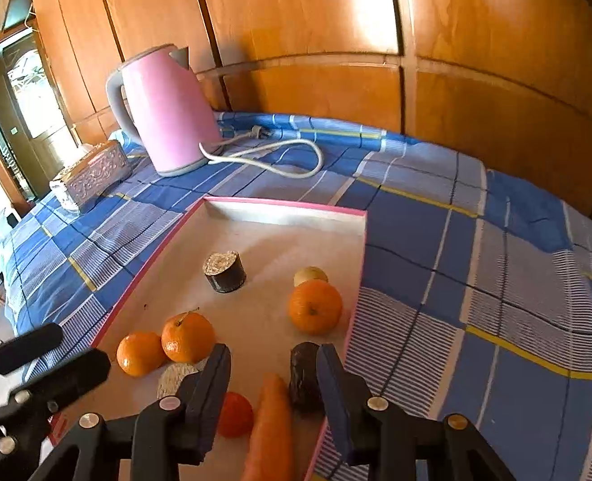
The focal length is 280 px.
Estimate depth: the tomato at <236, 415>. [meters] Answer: 0.14 meters
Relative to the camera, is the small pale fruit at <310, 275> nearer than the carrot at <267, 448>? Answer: nope
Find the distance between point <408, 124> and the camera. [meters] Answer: 0.41 meters
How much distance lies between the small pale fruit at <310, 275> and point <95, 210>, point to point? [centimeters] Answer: 47 centimeters
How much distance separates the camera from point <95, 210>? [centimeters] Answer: 44 centimeters
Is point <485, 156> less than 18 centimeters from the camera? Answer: nope
